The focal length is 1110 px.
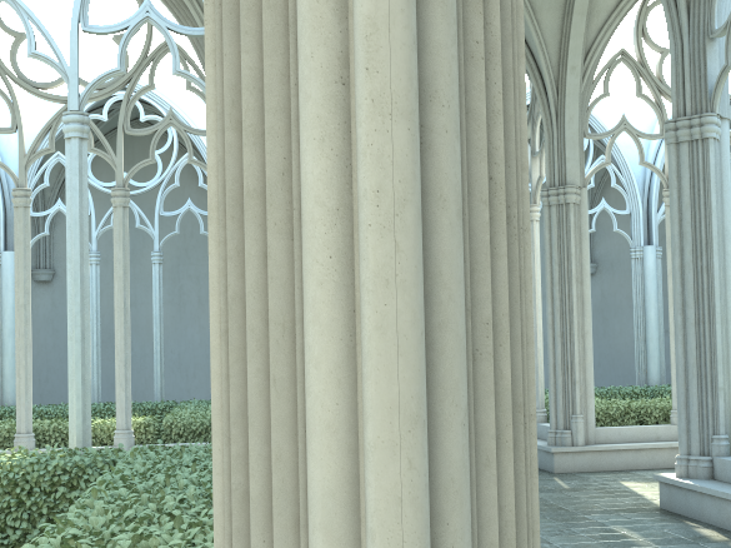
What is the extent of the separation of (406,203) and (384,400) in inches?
14.9

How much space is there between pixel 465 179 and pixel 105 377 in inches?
1026

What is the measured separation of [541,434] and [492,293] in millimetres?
15081

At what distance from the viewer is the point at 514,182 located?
242 cm

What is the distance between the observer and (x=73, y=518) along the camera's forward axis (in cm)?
522

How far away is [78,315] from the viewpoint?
10.5 meters

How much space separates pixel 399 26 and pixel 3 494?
8.18 meters

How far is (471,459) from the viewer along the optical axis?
2.25 meters

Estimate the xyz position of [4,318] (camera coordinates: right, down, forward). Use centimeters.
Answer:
(-732, 91, 2287)

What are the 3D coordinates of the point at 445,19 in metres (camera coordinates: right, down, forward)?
(0.16, -0.51, 2.26)

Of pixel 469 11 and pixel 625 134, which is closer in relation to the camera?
pixel 469 11

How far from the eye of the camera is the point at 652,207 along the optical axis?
25.0 m

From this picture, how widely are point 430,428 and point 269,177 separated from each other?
23.9 inches

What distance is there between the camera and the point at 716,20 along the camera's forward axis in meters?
11.2

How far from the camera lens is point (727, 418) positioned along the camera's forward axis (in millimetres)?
11053

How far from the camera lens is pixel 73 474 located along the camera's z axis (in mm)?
9391

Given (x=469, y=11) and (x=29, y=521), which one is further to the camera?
(x=29, y=521)

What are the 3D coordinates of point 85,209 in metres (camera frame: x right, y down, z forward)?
(-2.64, -0.61, 10.67)

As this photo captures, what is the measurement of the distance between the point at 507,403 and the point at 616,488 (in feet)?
38.1

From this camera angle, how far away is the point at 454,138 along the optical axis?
7.39 ft

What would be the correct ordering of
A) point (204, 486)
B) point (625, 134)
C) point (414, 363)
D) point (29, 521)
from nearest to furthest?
point (414, 363)
point (204, 486)
point (29, 521)
point (625, 134)

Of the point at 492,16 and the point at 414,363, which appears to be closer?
the point at 414,363

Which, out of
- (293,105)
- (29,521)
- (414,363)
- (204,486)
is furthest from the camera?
(29,521)
